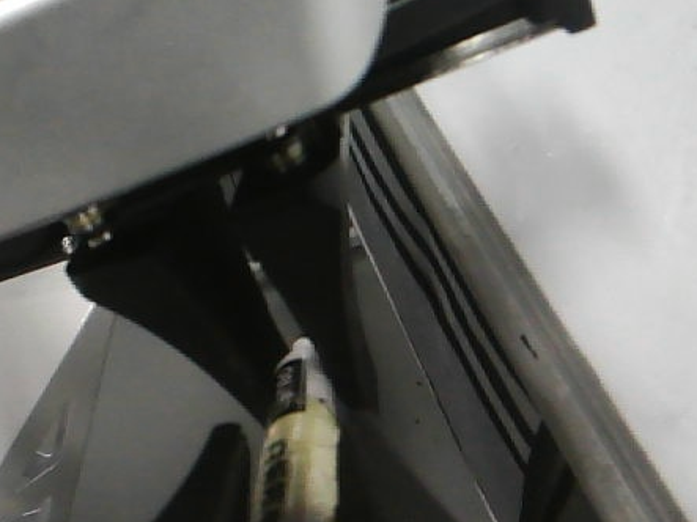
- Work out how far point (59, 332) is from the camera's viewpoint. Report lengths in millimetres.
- approximately 392 millimetres
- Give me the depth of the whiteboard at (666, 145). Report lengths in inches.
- approximately 8.7 inches
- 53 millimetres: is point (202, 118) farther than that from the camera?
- yes
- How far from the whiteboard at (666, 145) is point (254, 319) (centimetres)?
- approximately 12.5 centimetres
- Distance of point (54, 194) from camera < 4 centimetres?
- no
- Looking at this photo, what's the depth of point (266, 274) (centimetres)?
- approximately 16.9 centimetres
